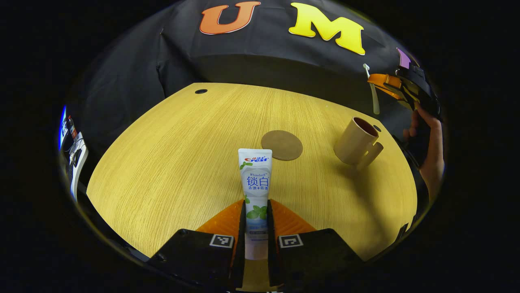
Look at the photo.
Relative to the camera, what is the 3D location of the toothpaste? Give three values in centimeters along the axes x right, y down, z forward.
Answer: (-0.4, 1.4, 13.8)
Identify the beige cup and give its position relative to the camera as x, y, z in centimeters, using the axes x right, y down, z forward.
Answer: (18.6, -2.6, 18.3)
